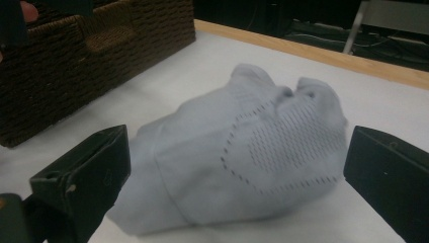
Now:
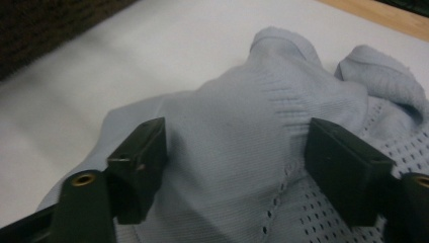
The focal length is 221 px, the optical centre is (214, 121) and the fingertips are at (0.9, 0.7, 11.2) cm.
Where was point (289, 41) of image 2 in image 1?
[251, 69]
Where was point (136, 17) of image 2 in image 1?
[158, 72]
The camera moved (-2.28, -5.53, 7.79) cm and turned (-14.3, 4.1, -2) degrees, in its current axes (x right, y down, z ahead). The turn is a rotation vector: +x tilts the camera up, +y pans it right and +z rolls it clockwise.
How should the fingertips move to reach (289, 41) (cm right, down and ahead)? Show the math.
Same point in image 1: (251, 69)
Lens distortion: small
Without the rotation = (251, 69) rotated by (14.3, -4.1, 2) degrees = (241, 8)
Shift in x = 241 - 289 = -48 px
Pixels from centre = 241 - 214 = 27 px
Depth = (focal length × move right - pixels from centre × move ahead) / shift = (221 × (-2.28) - 27 × 7.79) / (-48) = (-503.88 - 210.33) / (-48) = -714.21 / (-48) = 14.9 cm
Right of the camera = (x - centre x) × depth / focal length = (289 - 214) × 14.9 / 221 = 5.1 cm
Down from the camera = (y - centre y) × depth / focal length = (41 - 121) × 14.9 / 221 = -5.4 cm
Offset = (right, down, depth) - fingertips = (5.1, -5.4, 14.9) - (0.9, 0.7, 11.2) = (4.2, -6.1, 3.7) cm
Would closing now pinch that exact spot? no
